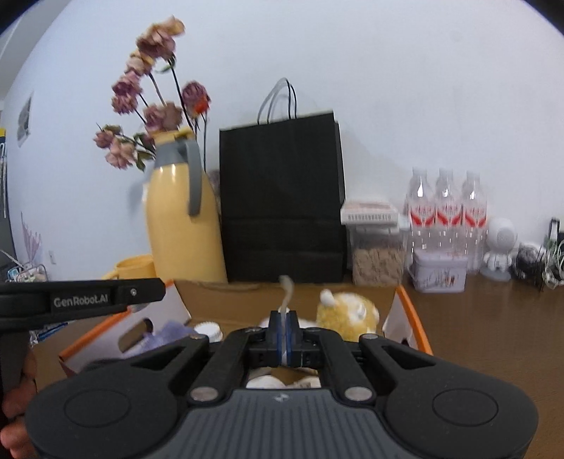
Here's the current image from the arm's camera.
### Measured from the camera, is the point at (147, 100) farther than the point at (242, 70)?
yes

### Can you tell how far the point at (197, 220) is from the camera in millimetres?
426

### Which sits in front relative to the camera, the point at (334, 322) or the point at (309, 206)?
point at (334, 322)

### Find which of the point at (116, 77) and the point at (375, 83) lies farther from the camera.
point at (116, 77)

